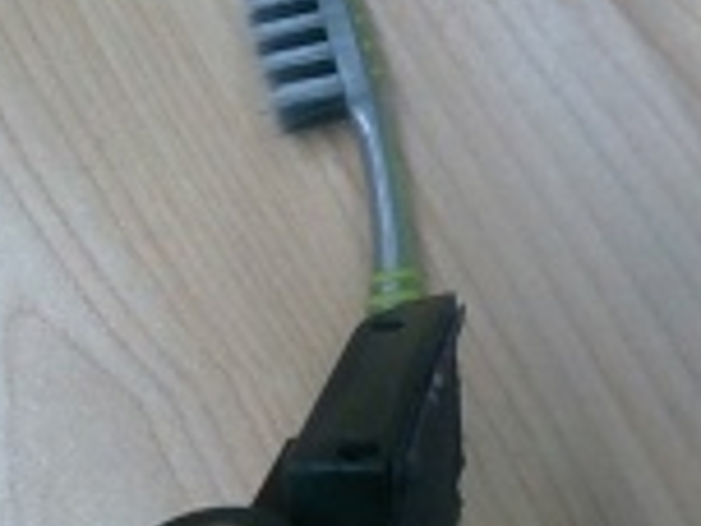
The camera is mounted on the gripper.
Query: depth of the toothbrush seen at (366, 149)
Result: 16.1 cm.
Query: Please tell me the depth of the spot at (343, 57) as seen from the camera.
Result: 16.1 cm.
Query: How far is the spot at (564, 459) from me, looking through this camera?
Result: 15.2 cm.
Query: How far from the camera would you say the spot at (343, 43) is?
Result: 16.2 cm.
Query: Tell me the distance from the viewpoint to the spot at (214, 445).
Result: 15.6 cm.
Query: Camera-to-spot at (25, 71) range?
Result: 17.5 cm.
Query: Depth reading at the spot at (629, 122)?
Result: 16.9 cm.
